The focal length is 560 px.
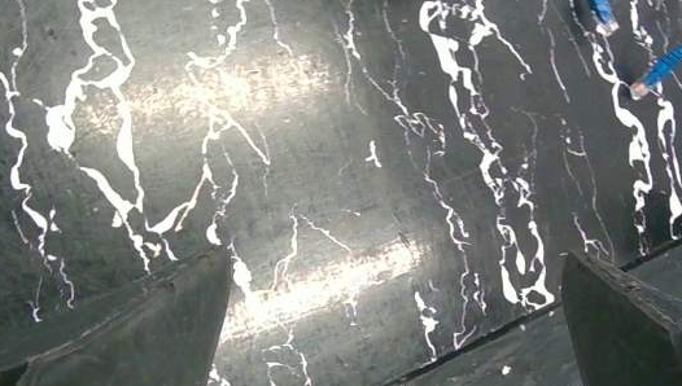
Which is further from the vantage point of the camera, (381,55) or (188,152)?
(381,55)

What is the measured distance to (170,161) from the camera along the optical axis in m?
0.29

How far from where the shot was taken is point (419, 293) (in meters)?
0.34

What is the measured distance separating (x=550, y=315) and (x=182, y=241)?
24.9 cm

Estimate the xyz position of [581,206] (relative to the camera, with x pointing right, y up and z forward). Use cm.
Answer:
(17.4, -1.0, 38.9)

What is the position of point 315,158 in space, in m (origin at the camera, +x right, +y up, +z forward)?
(-0.013, 0.019, 0.319)

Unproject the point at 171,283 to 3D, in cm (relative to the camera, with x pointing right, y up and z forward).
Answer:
(-3.4, -1.8, 11.8)

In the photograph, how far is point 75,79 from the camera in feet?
0.92

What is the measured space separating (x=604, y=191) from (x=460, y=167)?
12.8cm

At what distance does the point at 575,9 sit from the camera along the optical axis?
0.39 meters

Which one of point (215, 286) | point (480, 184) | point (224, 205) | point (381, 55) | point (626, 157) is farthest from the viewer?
point (626, 157)

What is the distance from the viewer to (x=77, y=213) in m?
0.28

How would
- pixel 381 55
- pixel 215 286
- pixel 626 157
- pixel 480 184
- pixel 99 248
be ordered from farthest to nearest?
pixel 626 157 > pixel 480 184 > pixel 381 55 > pixel 99 248 > pixel 215 286

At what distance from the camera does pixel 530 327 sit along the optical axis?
14.63 inches

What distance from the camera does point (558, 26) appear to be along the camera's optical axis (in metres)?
0.39

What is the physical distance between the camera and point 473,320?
1.155 feet

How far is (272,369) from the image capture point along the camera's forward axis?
0.31 m

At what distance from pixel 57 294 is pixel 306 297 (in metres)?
0.12

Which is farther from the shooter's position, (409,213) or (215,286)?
(409,213)

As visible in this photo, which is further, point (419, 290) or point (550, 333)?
point (550, 333)

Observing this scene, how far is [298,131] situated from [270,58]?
0.04m

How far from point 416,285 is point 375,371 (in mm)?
56

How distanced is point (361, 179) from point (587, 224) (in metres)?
0.18
